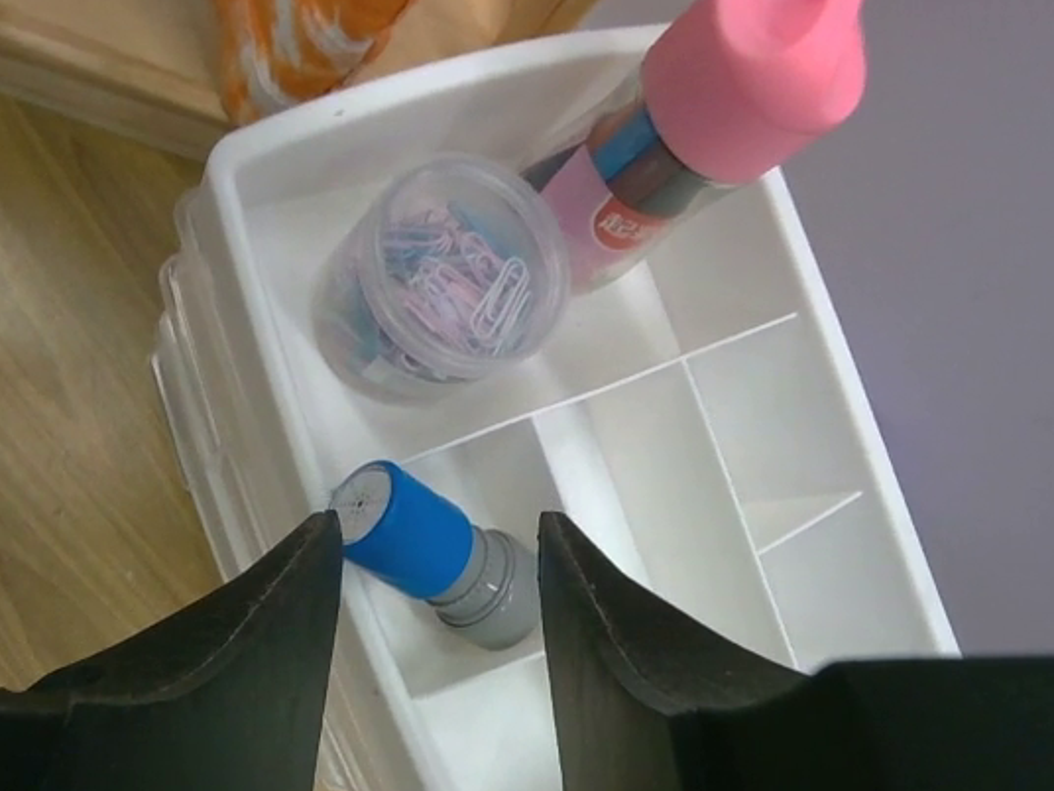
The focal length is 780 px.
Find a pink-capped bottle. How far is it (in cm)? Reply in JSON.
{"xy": [754, 73], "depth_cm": 16.1}
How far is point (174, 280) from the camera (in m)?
0.284
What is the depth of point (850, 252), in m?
0.501
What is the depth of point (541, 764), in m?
0.243
